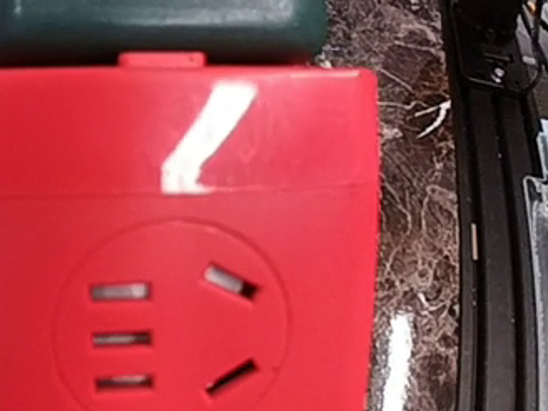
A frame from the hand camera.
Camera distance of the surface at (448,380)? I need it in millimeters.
335 mm
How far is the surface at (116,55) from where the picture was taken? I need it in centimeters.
7.3 cm
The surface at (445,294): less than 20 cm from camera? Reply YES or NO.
NO
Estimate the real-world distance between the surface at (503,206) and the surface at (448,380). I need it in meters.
0.148 m
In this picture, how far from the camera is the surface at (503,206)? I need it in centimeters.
41.7 cm
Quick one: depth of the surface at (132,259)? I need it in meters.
0.068 m
